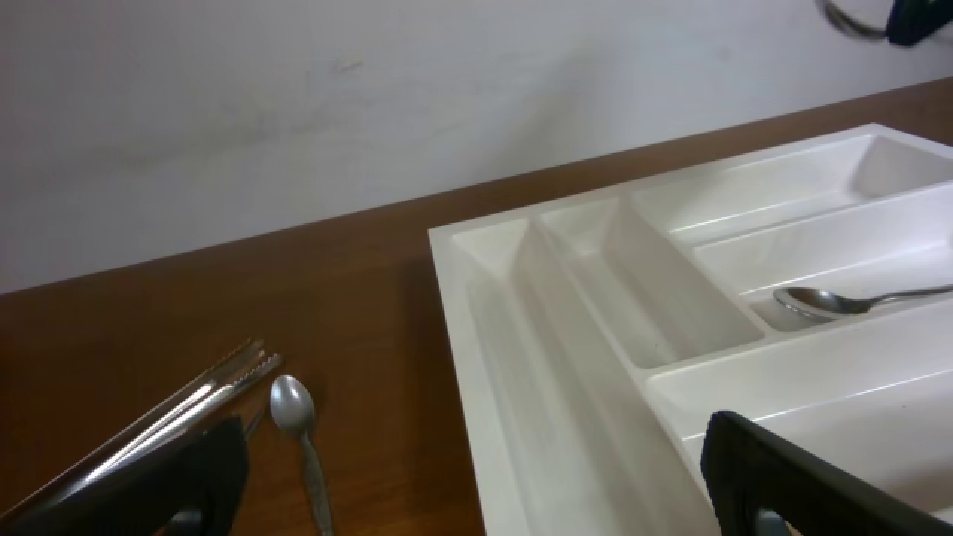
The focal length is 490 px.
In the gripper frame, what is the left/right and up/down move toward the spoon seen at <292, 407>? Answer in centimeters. left 12.3 centimetres, down 15.2 centimetres
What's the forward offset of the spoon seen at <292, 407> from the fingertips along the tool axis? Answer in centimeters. 17.7 centimetres
